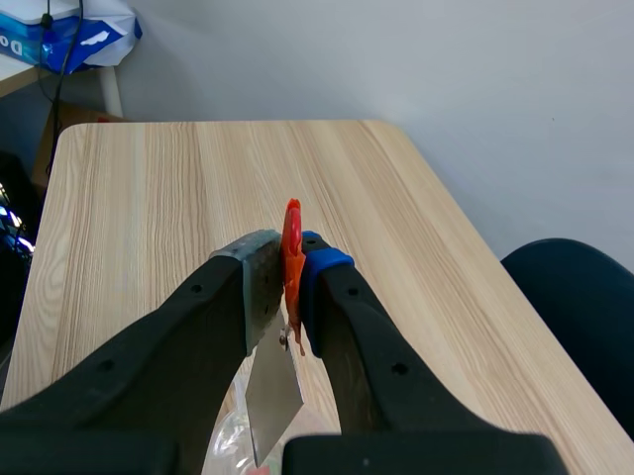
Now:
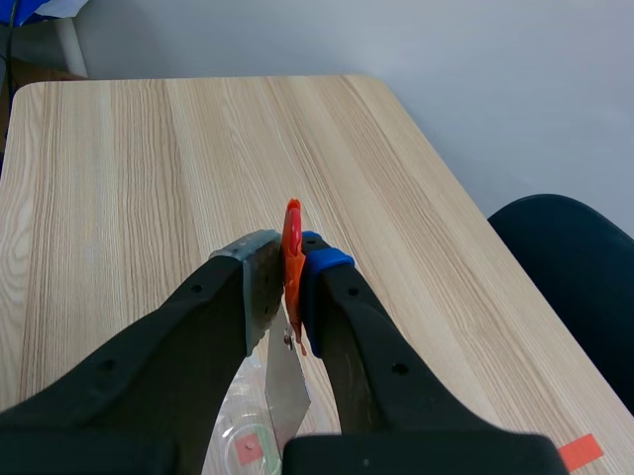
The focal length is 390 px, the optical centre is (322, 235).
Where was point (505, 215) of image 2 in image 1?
[518, 258]
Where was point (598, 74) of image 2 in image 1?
[608, 124]
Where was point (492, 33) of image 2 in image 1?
[504, 84]
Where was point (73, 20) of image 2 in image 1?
[115, 68]
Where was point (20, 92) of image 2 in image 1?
[65, 132]
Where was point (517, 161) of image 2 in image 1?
[531, 204]
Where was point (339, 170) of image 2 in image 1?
[355, 210]
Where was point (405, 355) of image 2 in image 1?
on the gripper
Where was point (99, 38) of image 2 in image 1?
[136, 82]
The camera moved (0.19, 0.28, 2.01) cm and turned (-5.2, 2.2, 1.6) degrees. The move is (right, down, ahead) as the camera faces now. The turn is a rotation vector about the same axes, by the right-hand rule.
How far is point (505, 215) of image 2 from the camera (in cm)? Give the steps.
Same point in image 1: (518, 258)
Lens distortion: small
Corrected for the turn = (518, 258) rotated by (5.2, -2.2, -1.6) degrees = (500, 217)
Disparity in x = 500 − 505 = -5 px, too small to triangulate
Depth by eye ≈ 54.3 cm
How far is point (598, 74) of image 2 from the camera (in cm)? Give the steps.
Same point in image 1: (608, 124)
Lens distortion: small
Corrected for the turn = (608, 124) rotated by (5.2, -2.2, -1.6) degrees = (590, 80)
Disparity in x = 590 − 598 = -8 px, too small to triangulate
Depth by eye ≈ 63.0 cm
